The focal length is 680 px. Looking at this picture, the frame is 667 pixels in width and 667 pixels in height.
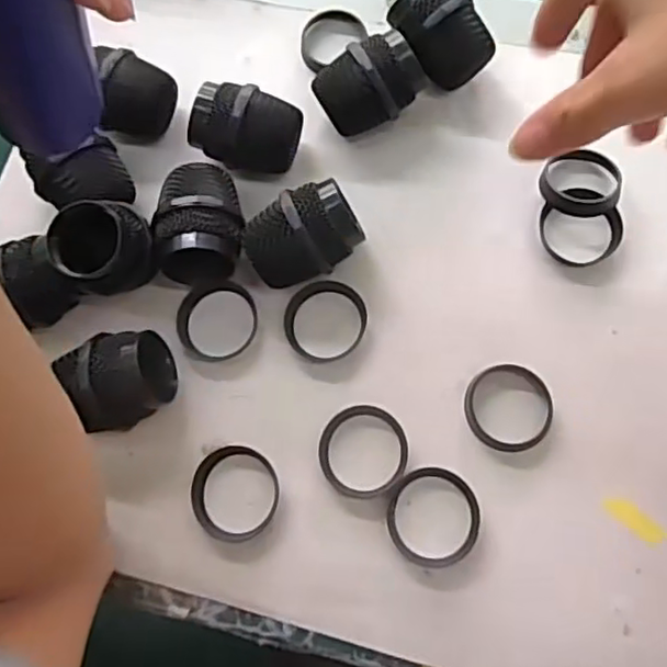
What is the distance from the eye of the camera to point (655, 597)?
331 millimetres

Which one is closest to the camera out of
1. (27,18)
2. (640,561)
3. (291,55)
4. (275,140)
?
(27,18)

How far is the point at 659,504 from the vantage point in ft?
1.114

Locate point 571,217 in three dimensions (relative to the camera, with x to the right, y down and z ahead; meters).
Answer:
(0.134, -0.067, 0.372)

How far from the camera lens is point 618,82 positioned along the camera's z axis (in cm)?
20.8

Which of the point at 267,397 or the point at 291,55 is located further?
the point at 291,55

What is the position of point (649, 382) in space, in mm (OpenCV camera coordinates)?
(163, 22, 350)

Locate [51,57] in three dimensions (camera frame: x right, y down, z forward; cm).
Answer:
(-7.4, -7.4, 17.3)

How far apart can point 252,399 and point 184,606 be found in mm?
102

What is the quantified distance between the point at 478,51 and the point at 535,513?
0.253 meters

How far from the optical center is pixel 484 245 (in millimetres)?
377

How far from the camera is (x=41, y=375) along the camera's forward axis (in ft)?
0.863

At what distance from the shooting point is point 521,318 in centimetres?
36.7

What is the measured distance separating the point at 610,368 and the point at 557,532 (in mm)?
86

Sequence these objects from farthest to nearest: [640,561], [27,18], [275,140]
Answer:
[275,140], [640,561], [27,18]

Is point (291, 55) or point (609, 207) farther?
point (291, 55)

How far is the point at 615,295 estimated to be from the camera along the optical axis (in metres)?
0.362

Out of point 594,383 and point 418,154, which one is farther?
point 418,154

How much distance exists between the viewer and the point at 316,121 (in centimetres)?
40.1

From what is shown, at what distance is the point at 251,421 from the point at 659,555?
0.681 feet

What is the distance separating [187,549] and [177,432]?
57mm

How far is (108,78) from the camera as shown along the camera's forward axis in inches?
14.52

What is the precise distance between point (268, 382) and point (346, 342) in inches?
1.82
